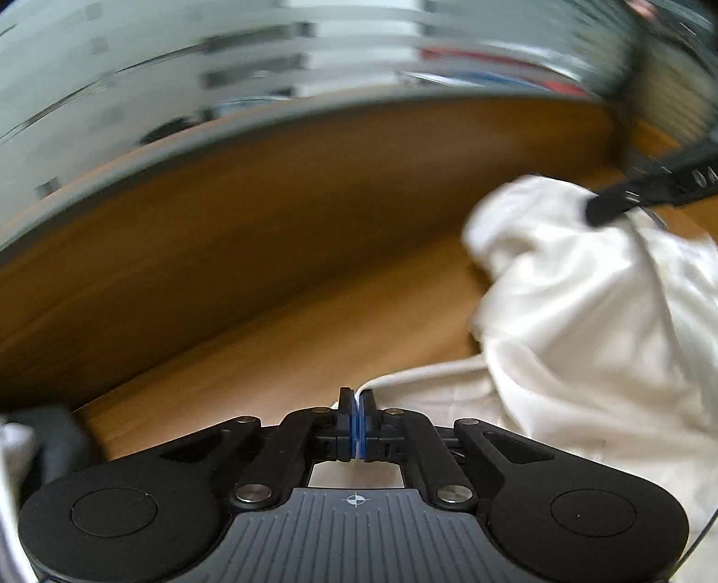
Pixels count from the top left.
1. camera distance: pixel column 574, row 112 less than pixel column 347, row 426? Return a boolean.
False
2. How far away does pixel column 275, row 192 sit from the point where this was shot? Reply in plain English.
Pixel column 275, row 192 sits about 195 mm away.
3. Is pixel column 83, row 239 set back farther from the camera than pixel column 297, row 391? Return a boolean.
False
4. Distance, pixel column 574, row 112 to pixel column 275, row 192? Reply in plain English.
~387 mm
5. Answer this for the image: pixel column 513, row 120 closer to the camera than pixel column 92, row 398? Return a boolean.
False
